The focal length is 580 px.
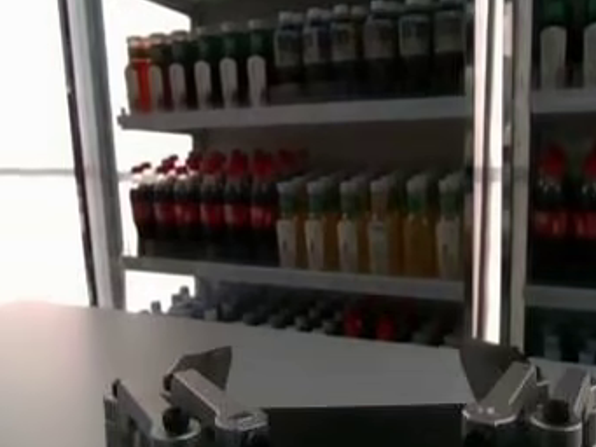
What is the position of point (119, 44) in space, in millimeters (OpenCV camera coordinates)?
(-668, -674, 2232)

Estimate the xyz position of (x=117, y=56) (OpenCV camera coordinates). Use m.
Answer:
(-0.683, -0.635, 2.258)

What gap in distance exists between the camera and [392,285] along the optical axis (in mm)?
1170

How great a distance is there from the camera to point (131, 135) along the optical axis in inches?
89.02

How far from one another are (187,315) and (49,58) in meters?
1.476

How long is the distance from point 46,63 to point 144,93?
1.241 meters

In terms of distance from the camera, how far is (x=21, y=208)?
8.783ft

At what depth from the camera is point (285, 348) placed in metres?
0.669

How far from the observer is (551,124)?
4.227 feet

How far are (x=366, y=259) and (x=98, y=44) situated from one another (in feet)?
5.164

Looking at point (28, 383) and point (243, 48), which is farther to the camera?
point (243, 48)

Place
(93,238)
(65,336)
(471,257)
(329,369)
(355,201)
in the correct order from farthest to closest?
1. (93,238)
2. (355,201)
3. (471,257)
4. (65,336)
5. (329,369)

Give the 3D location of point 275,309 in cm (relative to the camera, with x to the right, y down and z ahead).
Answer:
(-5.6, 22.2, 148.9)

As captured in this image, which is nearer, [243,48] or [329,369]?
[329,369]

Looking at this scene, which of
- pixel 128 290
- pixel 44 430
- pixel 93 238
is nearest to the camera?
pixel 44 430

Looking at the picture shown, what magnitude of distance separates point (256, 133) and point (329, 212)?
532 mm

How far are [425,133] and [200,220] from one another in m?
0.601

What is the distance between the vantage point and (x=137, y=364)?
656mm

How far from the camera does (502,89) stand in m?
0.993

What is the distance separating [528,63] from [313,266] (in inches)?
23.44

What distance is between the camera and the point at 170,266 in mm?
1445

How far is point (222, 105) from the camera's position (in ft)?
4.538

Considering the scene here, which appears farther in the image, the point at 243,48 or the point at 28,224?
the point at 28,224
